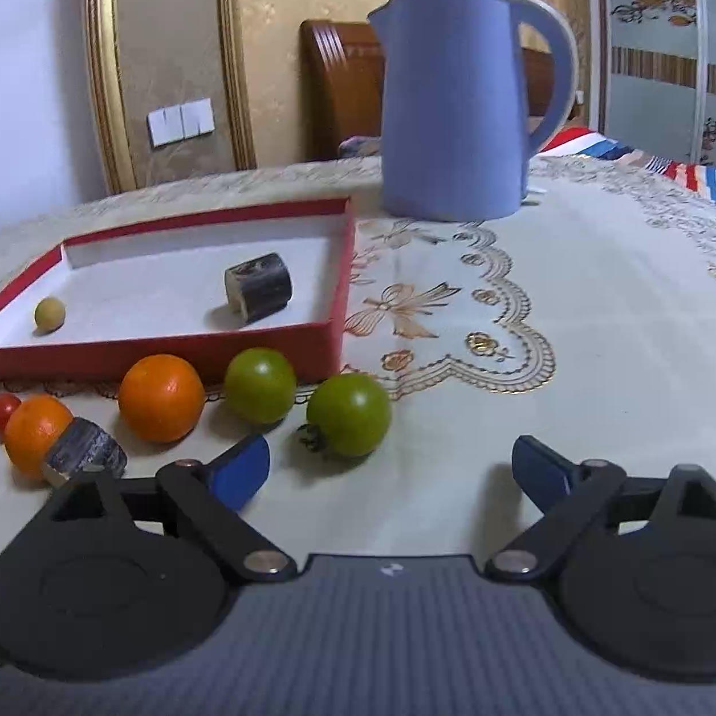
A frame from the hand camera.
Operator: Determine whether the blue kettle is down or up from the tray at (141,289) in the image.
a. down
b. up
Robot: b
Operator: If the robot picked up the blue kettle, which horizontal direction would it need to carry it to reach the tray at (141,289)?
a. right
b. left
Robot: b
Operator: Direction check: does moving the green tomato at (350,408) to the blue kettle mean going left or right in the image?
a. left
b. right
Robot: b
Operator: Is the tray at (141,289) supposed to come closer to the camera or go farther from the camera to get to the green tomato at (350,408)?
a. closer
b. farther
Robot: a
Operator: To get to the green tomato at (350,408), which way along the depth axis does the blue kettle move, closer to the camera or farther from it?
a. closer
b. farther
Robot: a
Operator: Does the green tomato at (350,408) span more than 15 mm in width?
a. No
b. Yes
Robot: b
